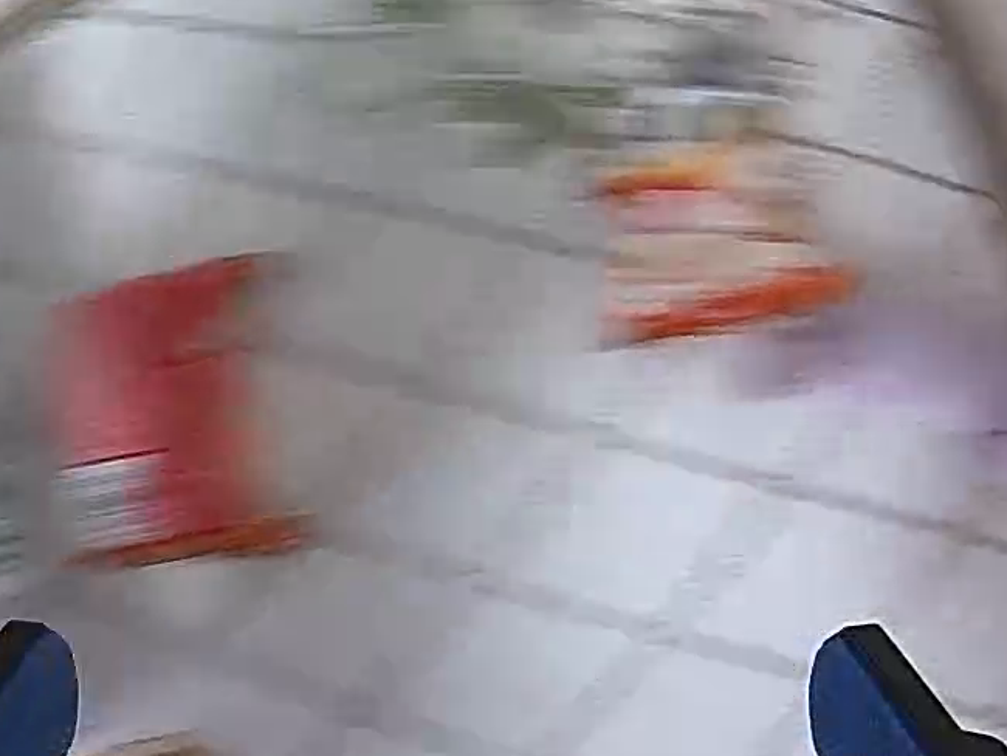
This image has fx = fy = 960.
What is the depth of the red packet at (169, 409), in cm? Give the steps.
True size: about 10.0 cm
Endpoints: (152, 275), (188, 556)
Size in pixels = sqrt((188 - 152)^2 + (556 - 275)^2) = 283 px
Distance from the camera = focal length * true size / size in pixels = 960 * 10.0 / 283 = 33.9 cm
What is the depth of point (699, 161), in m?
0.274
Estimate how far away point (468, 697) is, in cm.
31.8
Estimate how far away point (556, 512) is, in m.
0.318
